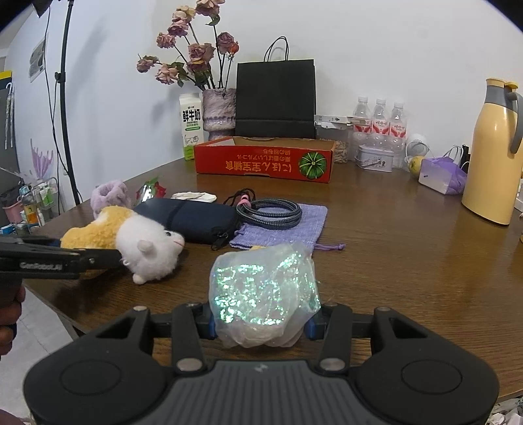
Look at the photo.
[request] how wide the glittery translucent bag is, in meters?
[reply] 0.048 m.
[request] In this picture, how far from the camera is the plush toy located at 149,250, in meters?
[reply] 0.199 m.
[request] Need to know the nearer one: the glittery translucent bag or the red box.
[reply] The glittery translucent bag.
